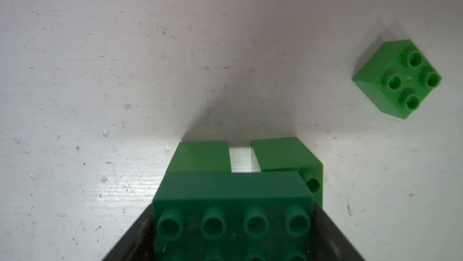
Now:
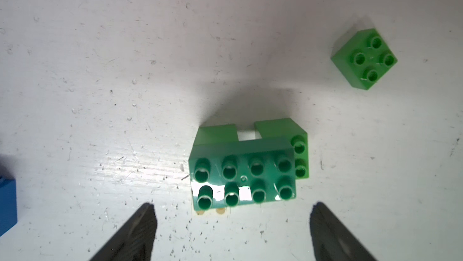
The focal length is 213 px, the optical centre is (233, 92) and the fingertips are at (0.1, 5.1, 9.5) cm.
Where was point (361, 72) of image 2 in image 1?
[397, 97]
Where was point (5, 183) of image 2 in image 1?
out of view
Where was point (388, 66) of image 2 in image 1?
[431, 87]
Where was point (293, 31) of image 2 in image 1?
[302, 50]
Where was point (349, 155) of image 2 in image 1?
[382, 195]
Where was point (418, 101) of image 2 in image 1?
out of view
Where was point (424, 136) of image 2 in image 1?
out of view
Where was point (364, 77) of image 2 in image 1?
[400, 103]
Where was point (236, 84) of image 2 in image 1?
[235, 123]
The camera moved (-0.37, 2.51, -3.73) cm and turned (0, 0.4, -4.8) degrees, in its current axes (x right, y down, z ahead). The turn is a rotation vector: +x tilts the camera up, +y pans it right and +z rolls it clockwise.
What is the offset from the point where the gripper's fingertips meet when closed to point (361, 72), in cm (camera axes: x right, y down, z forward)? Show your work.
In image 1: (397, 97)
Lens distortion: small
With the camera's turn undone = (397, 97) rotated by (0, -0.4, 4.8) degrees = (394, 111)
Parallax in y = 111 - 72 = 39 px
Pixels from centre = 111 - 92 = 19 px
Depth = (focal length * move down - pixels from centre * move ahead) / parallax = (213 * 2.51 - 19 * (-3.73)) / 39 = (534.63 - (-70.87)) / 39 = 605.5 / 39 = 15.5 cm
Right of the camera = (x - centre x) * depth / focal length = (361 - 233) * 15.5 / 213 = 9.3 cm
Down from the camera = (y - centre y) * depth / focal length = (72 - 92) * 15.5 / 213 = -1.5 cm
Offset = (right, down, depth) - fingertips = (9.3, -1.5, 15.5) - (0.1, 5.1, 9.5) = (9.2, -6.6, 6.0) cm
Between the fingers? no
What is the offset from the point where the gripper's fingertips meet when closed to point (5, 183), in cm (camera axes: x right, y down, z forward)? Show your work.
In image 1: out of view, so can't triangulate
Depth by eye ≈ 17.1 cm
Right of the camera ≈ -18.4 cm
Down from the camera ≈ 6.8 cm
Offset = (right, down, depth) - fingertips = (-18.4, 6.8, 17.1) - (0.1, 5.1, 9.5) = (-18.5, 1.7, 7.6) cm
Between the fingers? no
